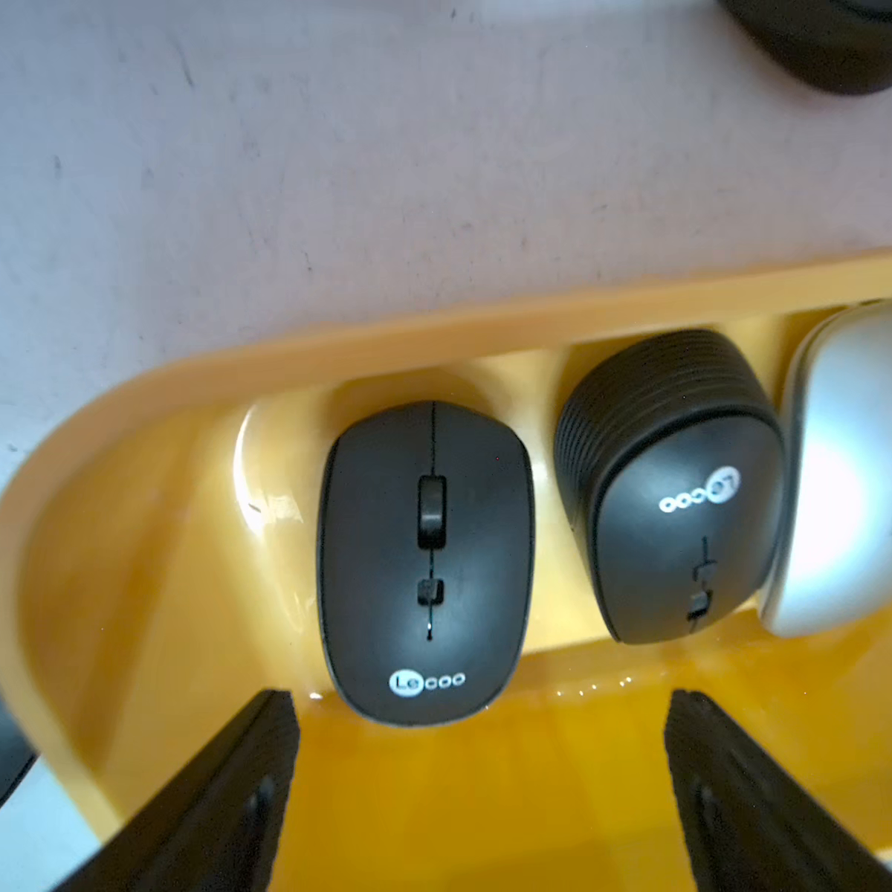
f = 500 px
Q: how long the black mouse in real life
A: ~0.087 m
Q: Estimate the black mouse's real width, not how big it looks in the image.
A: ~0.056 m
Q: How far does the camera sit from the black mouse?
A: ~0.126 m
